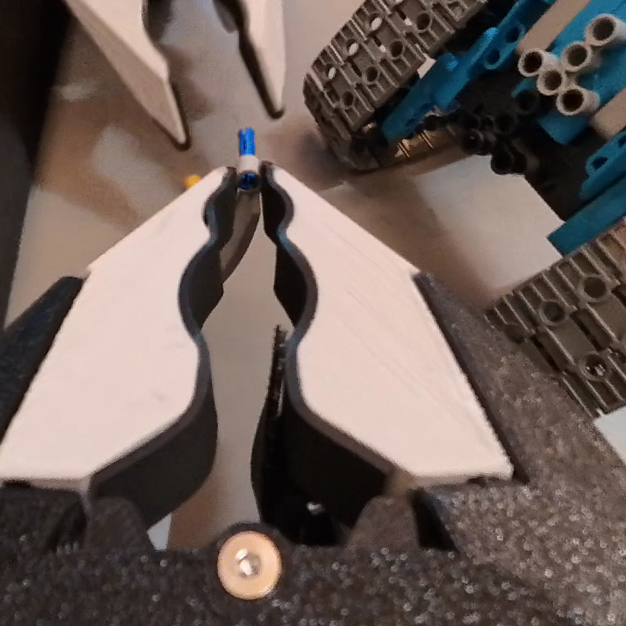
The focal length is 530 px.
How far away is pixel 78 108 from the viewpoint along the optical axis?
231 millimetres

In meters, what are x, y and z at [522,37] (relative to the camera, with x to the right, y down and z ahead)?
(0.062, -0.083, 0.154)

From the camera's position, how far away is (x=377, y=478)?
7.0cm

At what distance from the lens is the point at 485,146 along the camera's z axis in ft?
0.513

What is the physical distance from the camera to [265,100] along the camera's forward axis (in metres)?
0.178

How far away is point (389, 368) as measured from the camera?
0.081 m

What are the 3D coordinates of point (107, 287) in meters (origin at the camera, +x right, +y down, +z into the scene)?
(-0.036, -0.005, 0.089)

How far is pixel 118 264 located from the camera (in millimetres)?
93

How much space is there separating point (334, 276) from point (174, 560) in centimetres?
5.3

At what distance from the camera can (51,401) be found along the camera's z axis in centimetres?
7.1

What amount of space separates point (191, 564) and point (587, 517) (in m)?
0.044

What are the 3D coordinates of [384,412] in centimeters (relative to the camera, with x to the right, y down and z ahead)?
(0.9, 1.2, 7.5)

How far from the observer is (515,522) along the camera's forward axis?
2.61 inches

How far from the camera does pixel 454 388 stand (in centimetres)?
8.0
